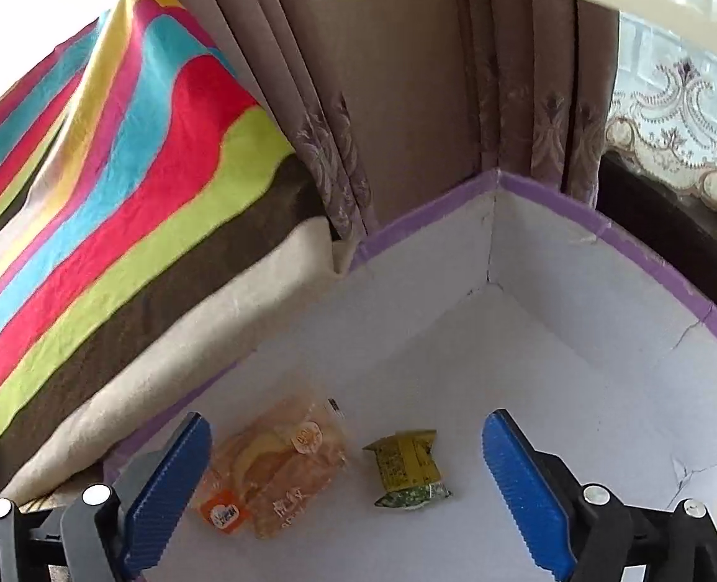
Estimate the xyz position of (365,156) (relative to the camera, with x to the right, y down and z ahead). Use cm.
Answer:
(1.4, -25.5, 69.1)

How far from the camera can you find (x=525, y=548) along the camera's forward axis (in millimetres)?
179

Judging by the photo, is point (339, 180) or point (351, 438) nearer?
point (351, 438)

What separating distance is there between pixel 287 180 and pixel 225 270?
0.194ft

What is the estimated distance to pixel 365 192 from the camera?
0.73 meters

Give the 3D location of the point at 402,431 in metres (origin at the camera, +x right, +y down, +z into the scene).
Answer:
(0.031, 0.095, 0.247)

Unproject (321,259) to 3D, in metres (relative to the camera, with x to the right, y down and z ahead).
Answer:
(-0.017, -0.014, 0.174)

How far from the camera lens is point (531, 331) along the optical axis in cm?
27.0

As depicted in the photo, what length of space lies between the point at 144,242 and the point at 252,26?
35.6 centimetres

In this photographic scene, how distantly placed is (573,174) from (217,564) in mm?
765

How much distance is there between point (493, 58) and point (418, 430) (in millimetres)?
707

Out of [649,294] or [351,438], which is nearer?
[649,294]

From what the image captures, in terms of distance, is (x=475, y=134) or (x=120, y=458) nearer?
(x=120, y=458)

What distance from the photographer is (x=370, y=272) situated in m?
0.21

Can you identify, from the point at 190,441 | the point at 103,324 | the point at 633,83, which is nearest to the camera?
the point at 190,441

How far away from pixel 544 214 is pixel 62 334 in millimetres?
316

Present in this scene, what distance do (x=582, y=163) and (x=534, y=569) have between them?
25.67 inches

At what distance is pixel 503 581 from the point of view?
170 mm

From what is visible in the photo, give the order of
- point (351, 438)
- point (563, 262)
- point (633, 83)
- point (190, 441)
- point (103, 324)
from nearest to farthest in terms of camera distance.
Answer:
point (190, 441) → point (103, 324) → point (563, 262) → point (351, 438) → point (633, 83)

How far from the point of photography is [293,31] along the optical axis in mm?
446

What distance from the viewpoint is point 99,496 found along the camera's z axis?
0.197 feet

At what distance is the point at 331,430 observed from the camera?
222 millimetres

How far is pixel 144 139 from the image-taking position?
25.0 centimetres
